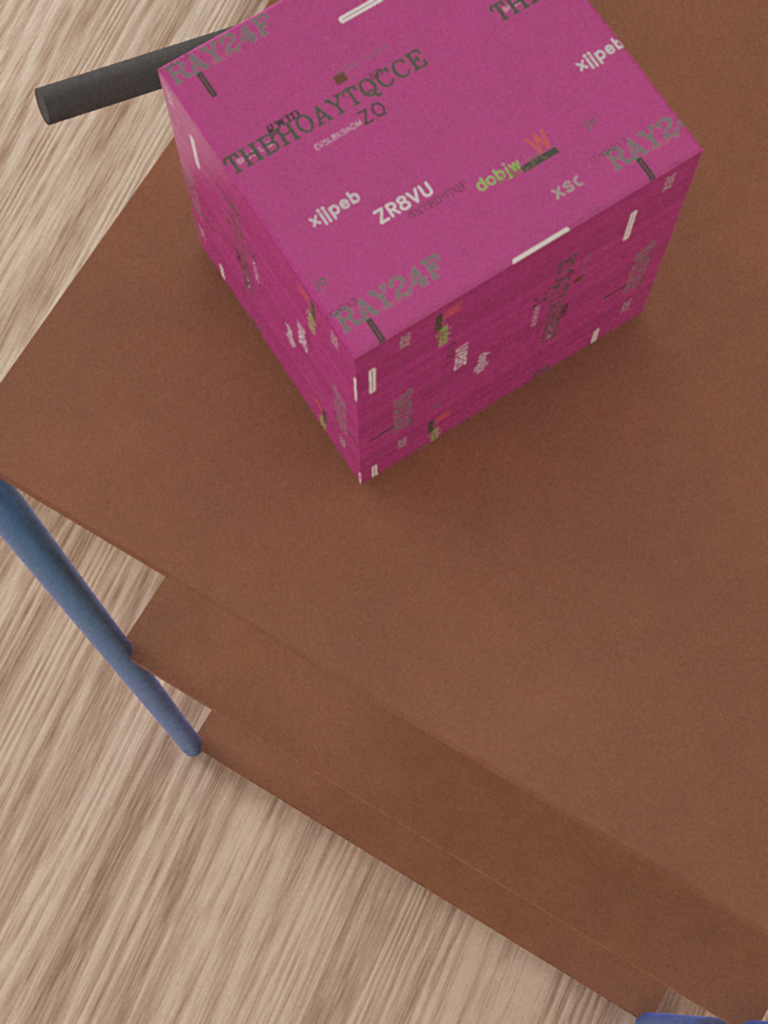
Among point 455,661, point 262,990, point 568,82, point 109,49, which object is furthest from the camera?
point 109,49

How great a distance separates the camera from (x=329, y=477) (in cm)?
44.9

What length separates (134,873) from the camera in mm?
982

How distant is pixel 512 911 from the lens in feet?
3.169

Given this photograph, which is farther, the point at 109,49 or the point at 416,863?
the point at 109,49

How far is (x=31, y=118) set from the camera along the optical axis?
111.7 cm

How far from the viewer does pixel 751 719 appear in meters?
0.431

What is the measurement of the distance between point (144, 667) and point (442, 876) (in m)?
0.318

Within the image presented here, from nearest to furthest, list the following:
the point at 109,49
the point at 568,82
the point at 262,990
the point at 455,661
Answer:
1. the point at 568,82
2. the point at 455,661
3. the point at 262,990
4. the point at 109,49

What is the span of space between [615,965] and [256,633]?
363mm

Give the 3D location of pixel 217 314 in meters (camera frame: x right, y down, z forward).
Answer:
(-0.046, -0.054, 0.462)

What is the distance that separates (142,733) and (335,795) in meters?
0.122

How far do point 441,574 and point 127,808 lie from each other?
0.596 meters

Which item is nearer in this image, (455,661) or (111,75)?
(455,661)

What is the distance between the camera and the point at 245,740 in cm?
99.3

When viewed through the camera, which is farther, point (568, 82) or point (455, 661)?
point (455, 661)

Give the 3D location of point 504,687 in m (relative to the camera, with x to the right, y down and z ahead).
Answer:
(0.031, 0.045, 0.434)

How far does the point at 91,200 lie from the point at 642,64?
67.6 cm

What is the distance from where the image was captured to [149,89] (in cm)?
98.4

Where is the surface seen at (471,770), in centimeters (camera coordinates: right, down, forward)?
(3.7, 10.9, 70.8)

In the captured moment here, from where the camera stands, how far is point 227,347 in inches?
18.09

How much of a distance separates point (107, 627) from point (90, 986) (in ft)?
1.253

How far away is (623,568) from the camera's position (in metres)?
0.442
